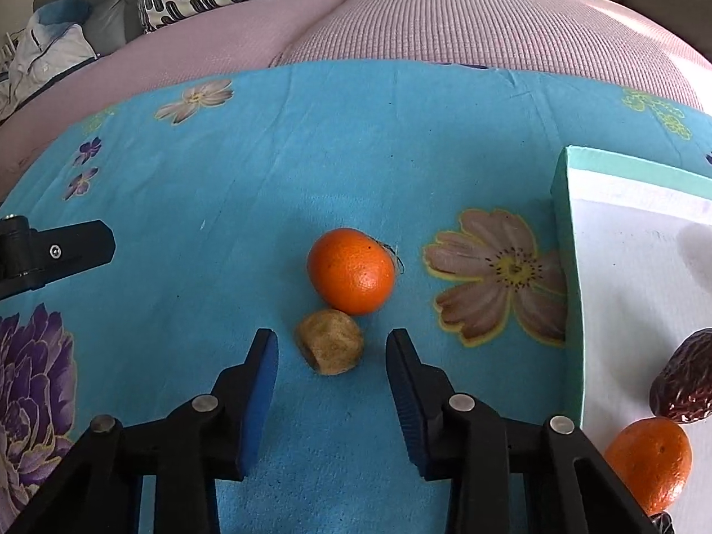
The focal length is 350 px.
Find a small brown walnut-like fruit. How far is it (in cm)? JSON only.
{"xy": [330, 342], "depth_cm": 11.7}
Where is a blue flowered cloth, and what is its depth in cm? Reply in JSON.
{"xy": [229, 178], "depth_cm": 21.2}
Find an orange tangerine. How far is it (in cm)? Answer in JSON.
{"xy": [350, 271], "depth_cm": 12.4}
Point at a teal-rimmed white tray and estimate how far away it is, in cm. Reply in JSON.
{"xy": [568, 268], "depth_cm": 10.8}
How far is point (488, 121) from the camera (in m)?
0.20
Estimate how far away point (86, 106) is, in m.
0.48
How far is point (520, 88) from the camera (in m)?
0.21
